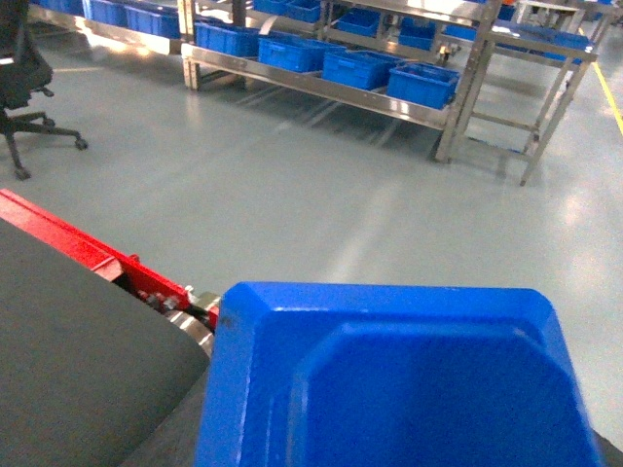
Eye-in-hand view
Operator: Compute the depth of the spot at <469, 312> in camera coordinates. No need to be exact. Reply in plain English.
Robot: Approximately 7cm.
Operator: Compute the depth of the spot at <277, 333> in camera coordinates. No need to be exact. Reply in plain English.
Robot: Approximately 7cm.
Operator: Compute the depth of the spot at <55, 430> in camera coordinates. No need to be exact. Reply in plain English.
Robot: Approximately 31cm.
